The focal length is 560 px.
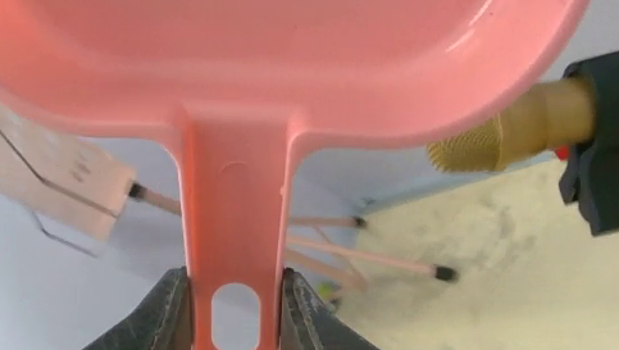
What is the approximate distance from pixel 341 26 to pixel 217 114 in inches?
1.74

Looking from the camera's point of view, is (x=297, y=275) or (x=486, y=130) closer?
(x=297, y=275)

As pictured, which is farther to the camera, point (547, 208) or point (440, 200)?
point (440, 200)

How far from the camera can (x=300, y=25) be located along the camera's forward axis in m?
0.151

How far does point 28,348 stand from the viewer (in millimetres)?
866

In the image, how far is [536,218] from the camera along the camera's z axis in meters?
0.667

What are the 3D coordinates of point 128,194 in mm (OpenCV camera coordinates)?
(-213, 22, 635)

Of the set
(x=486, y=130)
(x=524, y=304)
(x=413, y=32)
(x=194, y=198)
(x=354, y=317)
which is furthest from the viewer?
(x=354, y=317)

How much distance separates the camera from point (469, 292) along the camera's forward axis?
2.351 feet

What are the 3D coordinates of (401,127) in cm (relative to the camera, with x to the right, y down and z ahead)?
(2.1, -1.1, 13.2)

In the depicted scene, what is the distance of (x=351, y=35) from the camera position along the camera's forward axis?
0.503 feet

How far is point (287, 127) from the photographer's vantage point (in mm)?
133

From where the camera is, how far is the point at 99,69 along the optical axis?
0.145 metres

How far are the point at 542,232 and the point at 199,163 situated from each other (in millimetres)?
592

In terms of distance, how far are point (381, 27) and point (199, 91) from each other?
51 mm

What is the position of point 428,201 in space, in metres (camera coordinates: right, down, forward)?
(0.183, 0.043, 0.900)

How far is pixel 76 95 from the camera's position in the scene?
13.2 cm

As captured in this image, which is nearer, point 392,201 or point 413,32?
point 413,32

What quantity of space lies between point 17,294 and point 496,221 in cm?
75.5

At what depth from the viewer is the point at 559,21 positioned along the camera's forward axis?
125mm

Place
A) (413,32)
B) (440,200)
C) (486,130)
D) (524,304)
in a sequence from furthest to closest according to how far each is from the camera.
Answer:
1. (440,200)
2. (524,304)
3. (486,130)
4. (413,32)

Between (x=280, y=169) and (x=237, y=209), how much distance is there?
0.047ft

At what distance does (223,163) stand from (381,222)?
0.906 meters
